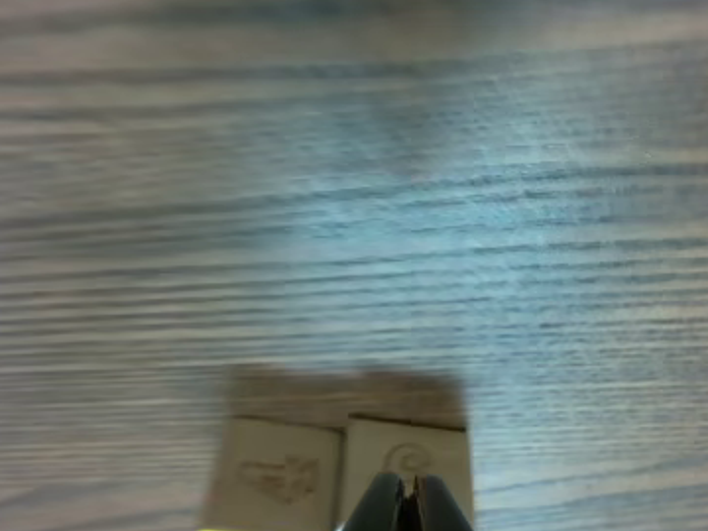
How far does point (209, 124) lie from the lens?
0.110 m

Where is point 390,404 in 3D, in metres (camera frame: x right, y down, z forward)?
(0.009, 0.034, 0.154)

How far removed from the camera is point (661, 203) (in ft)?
0.367

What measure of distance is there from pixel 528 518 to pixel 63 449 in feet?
0.432

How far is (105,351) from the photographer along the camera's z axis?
0.149 meters

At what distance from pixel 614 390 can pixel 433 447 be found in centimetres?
4.6

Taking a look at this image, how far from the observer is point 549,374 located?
0.469 ft

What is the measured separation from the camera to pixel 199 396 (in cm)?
15.7

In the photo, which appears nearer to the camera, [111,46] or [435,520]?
[435,520]

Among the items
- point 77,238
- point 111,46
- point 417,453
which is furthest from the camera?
point 417,453

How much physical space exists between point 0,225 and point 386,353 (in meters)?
0.081

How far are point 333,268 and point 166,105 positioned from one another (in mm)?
43

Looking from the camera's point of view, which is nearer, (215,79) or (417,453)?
(215,79)

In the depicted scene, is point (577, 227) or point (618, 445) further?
point (618, 445)

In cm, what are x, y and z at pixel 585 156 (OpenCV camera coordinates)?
(4.0, -1.9, 10.7)

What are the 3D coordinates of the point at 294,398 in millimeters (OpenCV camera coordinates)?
(-14, 32, 155)

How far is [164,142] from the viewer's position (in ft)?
0.372

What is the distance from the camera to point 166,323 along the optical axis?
142mm

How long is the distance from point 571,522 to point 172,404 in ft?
0.390

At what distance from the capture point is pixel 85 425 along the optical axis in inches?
6.63

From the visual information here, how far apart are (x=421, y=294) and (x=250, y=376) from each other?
48mm

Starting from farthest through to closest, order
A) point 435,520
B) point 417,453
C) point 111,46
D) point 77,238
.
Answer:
point 417,453 → point 77,238 → point 111,46 → point 435,520

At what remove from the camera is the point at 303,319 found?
13.8cm
